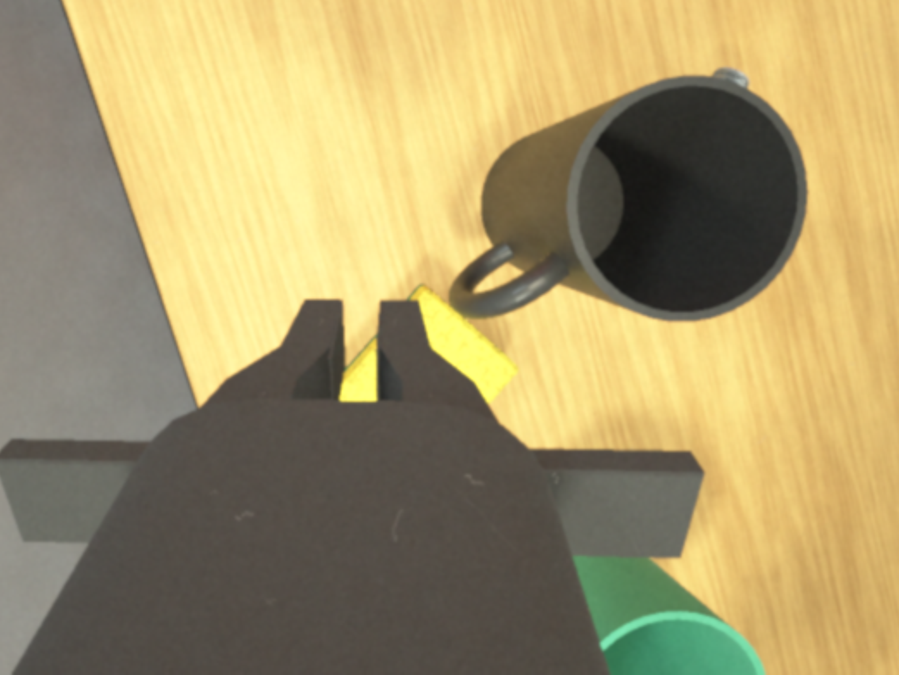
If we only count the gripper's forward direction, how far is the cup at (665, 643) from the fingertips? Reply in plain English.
Measured along the approach axis, the fingertips are short of the cup at (665, 643) by 4.1 centimeters.

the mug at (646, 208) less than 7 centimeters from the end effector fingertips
no

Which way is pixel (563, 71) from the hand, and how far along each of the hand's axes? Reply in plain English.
Getting the fingertips onto pixel (563, 71) requires moving 8.9 centimeters right, 5.5 centimeters up and 15.8 centimeters forward.

